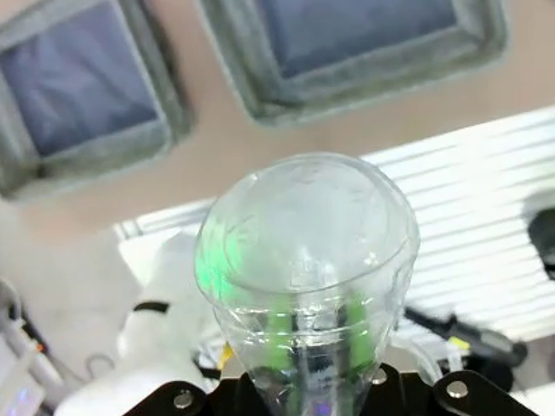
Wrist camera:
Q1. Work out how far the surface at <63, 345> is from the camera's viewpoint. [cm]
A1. 226.7 cm.

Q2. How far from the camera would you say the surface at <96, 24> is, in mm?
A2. 570 mm.

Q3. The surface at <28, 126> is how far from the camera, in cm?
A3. 65.4 cm.

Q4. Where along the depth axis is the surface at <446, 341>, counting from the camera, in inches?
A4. 35.2 in.

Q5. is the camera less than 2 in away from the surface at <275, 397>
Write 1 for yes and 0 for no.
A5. 0

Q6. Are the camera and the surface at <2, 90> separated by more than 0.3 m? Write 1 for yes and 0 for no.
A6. 1

